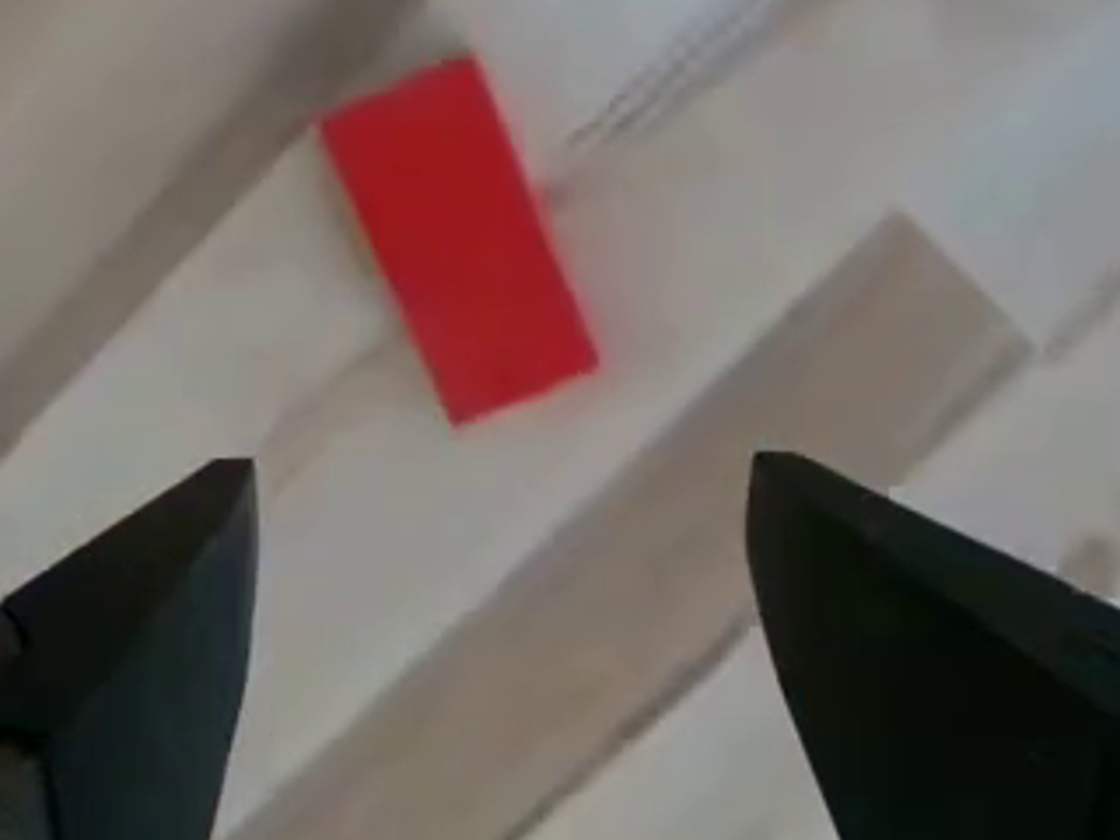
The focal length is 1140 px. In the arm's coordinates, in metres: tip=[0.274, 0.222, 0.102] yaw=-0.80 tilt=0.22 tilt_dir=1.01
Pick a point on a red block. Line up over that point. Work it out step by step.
Red block: pixel (456, 239)
Where the gripper would land: (495, 331)
Offset right in the picture: about -0.007 m
Offset up in the picture: about 0.017 m
Picture right, in the arm's axes = (cos(yaw), sin(yaw)) = (cos(-0.80), sin(-0.80)) = (0.697, -0.717)
Picture up, in the arm's axes = (-sin(yaw), cos(yaw)) = (0.717, 0.697)
Move = offset right * picture right + offset up * picture up = -0.007 * (0.697, -0.717) + 0.017 * (0.717, 0.697) = (0.007, 0.017) m
Goal = tip + move = (0.274, 0.222) + (0.007, 0.017) = (0.281, 0.239) m
Length of the move = sqrt(0.007^2 + 0.017^2) = 0.018 m
Lined up before moving (within 0.02 m)? 0.018 < 0.02, so yes
